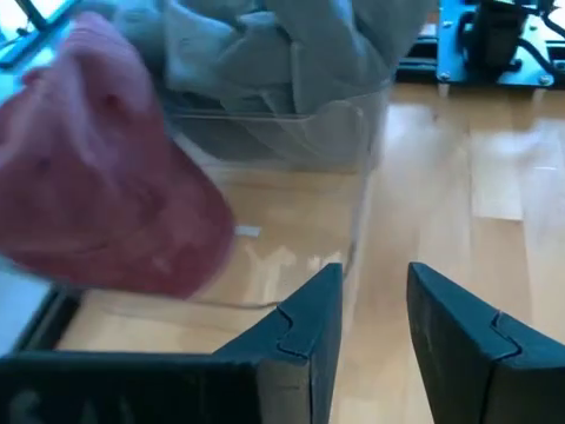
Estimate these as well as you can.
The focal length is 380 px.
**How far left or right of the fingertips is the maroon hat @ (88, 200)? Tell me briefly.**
Roughly 6.6 inches to the left.

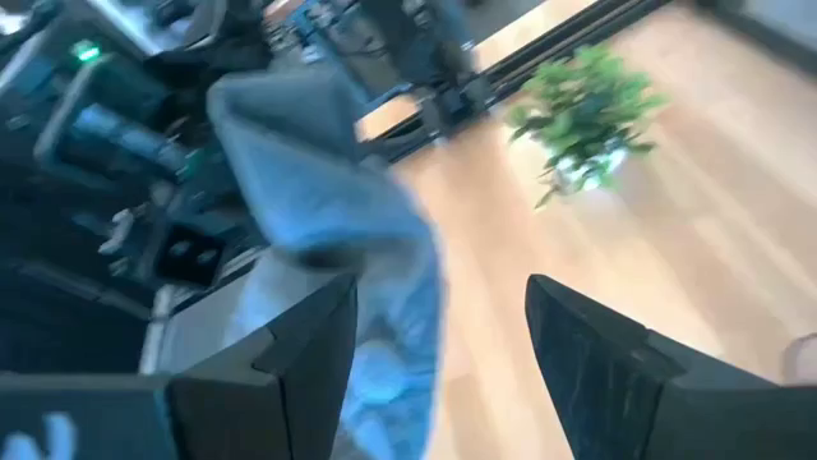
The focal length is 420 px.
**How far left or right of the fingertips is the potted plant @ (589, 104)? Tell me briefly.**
Roughly 7.2 inches to the right.

